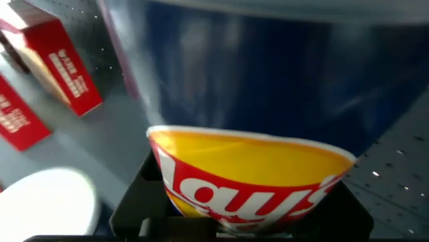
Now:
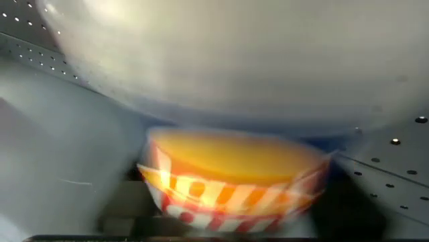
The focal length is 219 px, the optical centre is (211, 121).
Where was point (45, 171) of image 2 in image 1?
[137, 157]
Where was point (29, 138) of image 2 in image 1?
[125, 134]
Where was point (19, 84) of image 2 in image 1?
[116, 96]
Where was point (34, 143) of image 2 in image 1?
[128, 138]
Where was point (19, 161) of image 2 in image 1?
[120, 149]
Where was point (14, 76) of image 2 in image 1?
[113, 89]
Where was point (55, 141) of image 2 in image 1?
[142, 138]
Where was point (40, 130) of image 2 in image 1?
[131, 129]
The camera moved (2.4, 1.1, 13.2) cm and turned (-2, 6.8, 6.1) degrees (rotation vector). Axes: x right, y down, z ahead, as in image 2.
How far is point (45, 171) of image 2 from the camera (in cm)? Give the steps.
Same point in image 1: (137, 157)
Lens distortion: small
Corrected for the turn = (137, 157) rotated by (2, -6.8, -6.1) degrees = (111, 160)
Parallax in x = 111 - 45 = 66 px
Pixels from centre = 111 - 211 = -100 px
Depth = (focal length * move right - pixels from centre * move ahead) / parallax = (219 * 2.4 - (-100) * 13.2) / 66 = (525.6 - (-1320)) / 66 = 1845.6 / 66 = 28.0 cm
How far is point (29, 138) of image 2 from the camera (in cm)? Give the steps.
Same point in image 1: (125, 134)
Lens distortion: small
Corrected for the turn = (125, 134) rotated by (2, -6.8, -6.1) degrees = (95, 138)
Parallax in x = 95 - 29 = 66 px
Pixels from centre = 95 - 211 = -116 px
Depth = (focal length * move right - pixels from centre * move ahead) / parallax = (219 * 2.4 - (-116) * 13.2) / 66 = (525.6 - (-1531.2)) / 66 = 2056.8 / 66 = 31.2 cm
